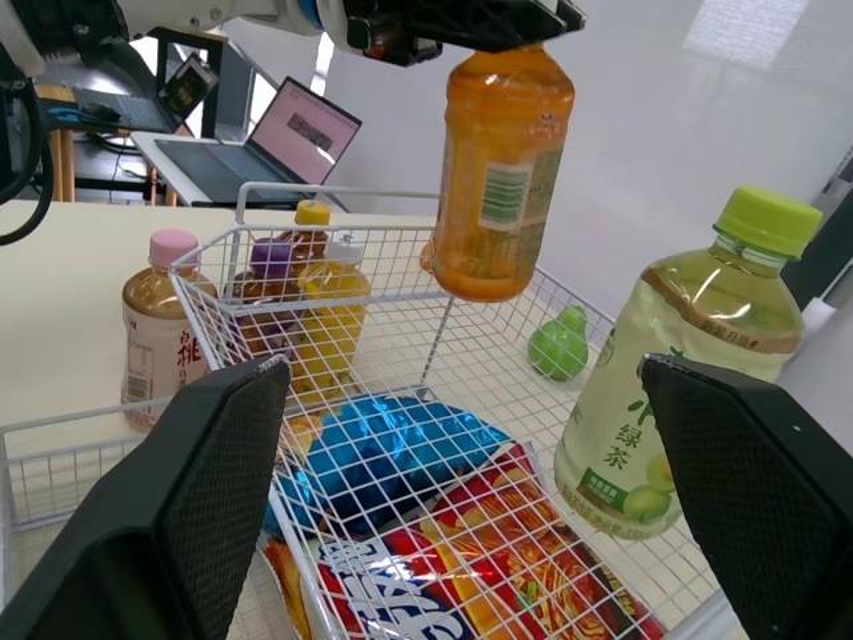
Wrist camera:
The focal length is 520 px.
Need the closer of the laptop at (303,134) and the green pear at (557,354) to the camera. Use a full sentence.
For the laptop at (303,134) versus the green pear at (557,354), closer to the camera is the green pear.
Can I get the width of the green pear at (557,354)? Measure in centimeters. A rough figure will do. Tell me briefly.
Edge to edge, the green pear at (557,354) spans 7 cm.
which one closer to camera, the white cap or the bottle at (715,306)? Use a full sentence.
Of the two, the white cap and the bottle at (715,306), the one nearest the camera is the bottle.
